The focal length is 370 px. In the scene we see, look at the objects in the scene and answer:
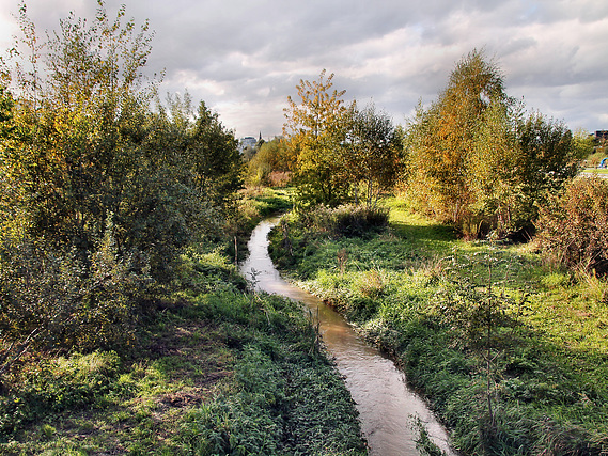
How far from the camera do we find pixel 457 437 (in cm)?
736

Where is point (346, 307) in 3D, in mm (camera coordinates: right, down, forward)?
(1594, 2975, 13910)

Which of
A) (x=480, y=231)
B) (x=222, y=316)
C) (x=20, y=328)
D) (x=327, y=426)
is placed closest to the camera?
(x=20, y=328)

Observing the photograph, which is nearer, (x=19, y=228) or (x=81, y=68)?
(x=19, y=228)

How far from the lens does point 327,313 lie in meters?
13.9

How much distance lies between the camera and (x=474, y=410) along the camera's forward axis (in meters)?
7.54

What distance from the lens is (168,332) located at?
933cm

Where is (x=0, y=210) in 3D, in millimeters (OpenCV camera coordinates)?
(-4989, -280, 5856)

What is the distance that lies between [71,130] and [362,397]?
9001 mm

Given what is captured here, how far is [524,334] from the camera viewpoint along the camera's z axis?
9.77 metres

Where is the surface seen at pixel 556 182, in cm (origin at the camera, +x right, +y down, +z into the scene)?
(1134, -207, 1706)

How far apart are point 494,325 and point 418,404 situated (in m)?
3.11

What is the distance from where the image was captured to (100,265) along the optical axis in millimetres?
6786

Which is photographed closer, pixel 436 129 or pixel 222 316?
pixel 222 316

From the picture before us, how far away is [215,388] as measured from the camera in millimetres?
7119

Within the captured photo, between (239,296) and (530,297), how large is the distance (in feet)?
31.0

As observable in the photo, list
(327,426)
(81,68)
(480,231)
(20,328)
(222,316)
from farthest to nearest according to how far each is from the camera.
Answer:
(480,231) → (222,316) → (81,68) → (327,426) → (20,328)

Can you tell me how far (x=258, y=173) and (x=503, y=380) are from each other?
165ft

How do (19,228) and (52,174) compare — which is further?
(52,174)

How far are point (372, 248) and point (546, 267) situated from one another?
308 inches

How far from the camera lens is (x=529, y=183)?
18.9m

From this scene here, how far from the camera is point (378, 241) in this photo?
66.1 feet

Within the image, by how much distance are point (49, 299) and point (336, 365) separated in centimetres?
705
